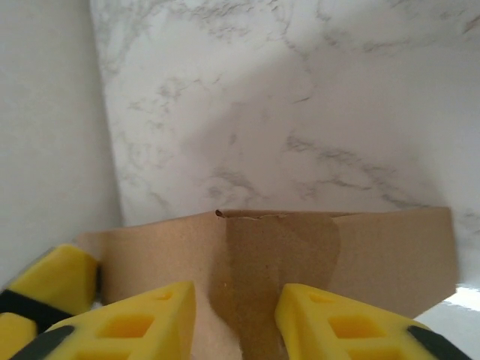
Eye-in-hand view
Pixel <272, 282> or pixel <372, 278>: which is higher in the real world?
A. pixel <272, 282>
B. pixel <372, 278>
A
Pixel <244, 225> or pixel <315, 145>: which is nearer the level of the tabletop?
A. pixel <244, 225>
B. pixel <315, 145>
B
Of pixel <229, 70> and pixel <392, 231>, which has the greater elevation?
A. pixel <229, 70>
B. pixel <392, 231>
B
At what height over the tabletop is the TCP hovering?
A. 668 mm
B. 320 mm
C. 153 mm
C
